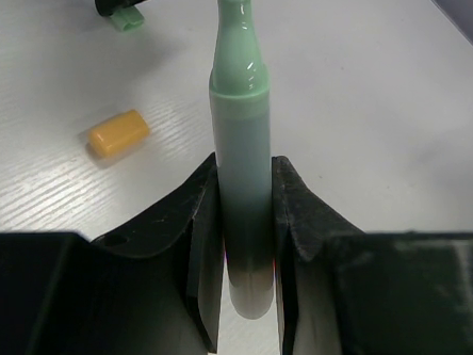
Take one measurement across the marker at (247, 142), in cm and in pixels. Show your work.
Actual size: about 1.4 cm
Edge pixels: (215, 143), (270, 142)
Size in the image = sqrt((270 - 215)^2 + (143 - 142)^2) = 55 px
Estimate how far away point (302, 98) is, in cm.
42.1
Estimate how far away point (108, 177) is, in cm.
29.6
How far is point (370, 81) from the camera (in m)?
0.486
